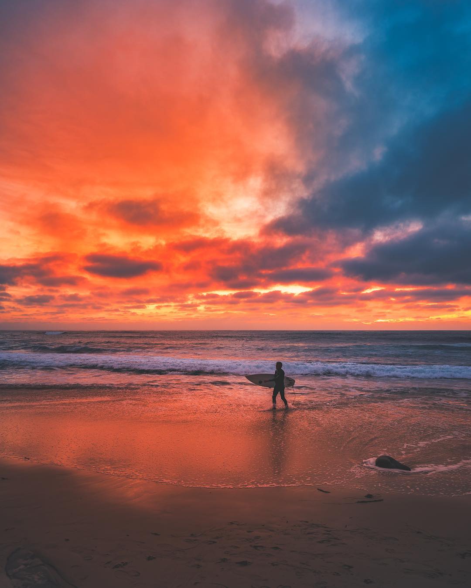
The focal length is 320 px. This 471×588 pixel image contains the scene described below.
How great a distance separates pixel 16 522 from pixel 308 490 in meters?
4.79

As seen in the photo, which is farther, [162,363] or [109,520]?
[162,363]

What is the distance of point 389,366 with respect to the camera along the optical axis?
2500 centimetres

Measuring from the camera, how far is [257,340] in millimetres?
72688

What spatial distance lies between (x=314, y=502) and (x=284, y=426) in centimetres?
493

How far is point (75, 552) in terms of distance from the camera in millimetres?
4016

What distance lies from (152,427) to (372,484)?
650 centimetres

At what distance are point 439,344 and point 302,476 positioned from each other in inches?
2317

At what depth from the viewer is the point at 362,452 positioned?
26.5ft

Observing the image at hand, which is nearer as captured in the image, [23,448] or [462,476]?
[462,476]

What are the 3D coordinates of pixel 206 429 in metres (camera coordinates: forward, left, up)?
(9.92, 0.88, -4.20)

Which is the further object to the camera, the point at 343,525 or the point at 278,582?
the point at 343,525

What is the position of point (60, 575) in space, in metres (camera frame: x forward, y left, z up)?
(3.61, 1.97, -3.17)

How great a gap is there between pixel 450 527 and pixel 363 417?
6786 millimetres

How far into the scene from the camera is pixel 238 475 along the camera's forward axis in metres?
6.68

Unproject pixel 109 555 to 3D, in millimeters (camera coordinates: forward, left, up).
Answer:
(3967, 1557, -3243)

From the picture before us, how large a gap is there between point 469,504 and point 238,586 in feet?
14.7

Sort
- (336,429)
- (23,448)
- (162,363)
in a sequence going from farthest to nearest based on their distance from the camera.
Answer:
(162,363) → (336,429) → (23,448)

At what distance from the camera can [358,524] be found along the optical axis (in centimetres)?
482

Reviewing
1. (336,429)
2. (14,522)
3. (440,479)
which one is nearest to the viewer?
(14,522)

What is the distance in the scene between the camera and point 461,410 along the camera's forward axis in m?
12.6

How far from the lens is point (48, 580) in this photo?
351 centimetres

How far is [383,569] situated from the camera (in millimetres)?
3795
